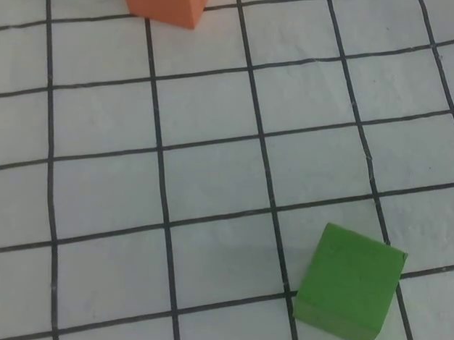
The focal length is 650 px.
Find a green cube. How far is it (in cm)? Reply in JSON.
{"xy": [355, 268], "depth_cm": 25.4}
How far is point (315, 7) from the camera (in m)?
0.353
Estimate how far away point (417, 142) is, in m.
0.320
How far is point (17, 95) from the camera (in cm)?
31.8
